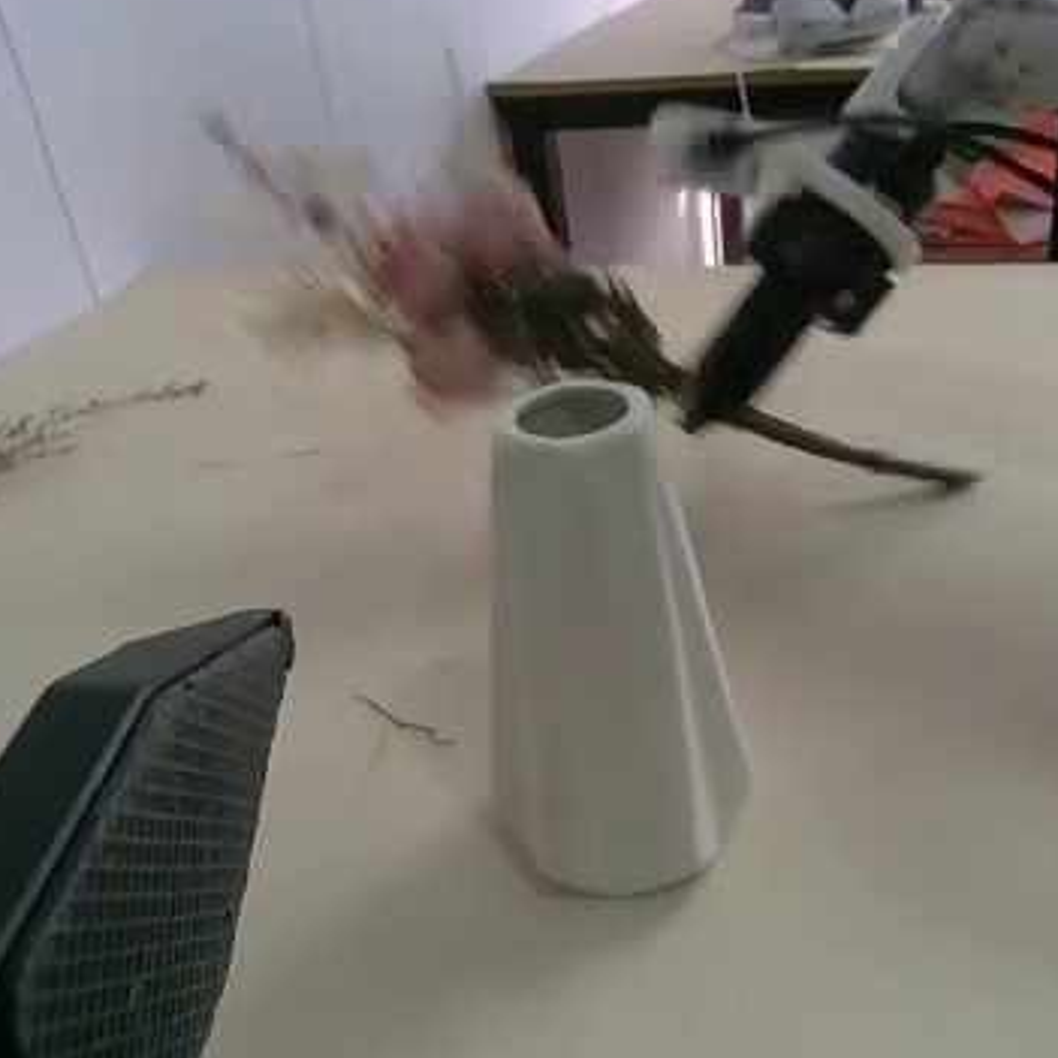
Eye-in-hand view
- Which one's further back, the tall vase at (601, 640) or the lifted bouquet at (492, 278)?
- the lifted bouquet
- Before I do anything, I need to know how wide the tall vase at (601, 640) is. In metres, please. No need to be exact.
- around 0.06 m
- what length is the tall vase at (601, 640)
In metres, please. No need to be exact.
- around 0.14 m
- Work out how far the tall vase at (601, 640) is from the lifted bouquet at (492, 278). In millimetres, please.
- around 160 mm
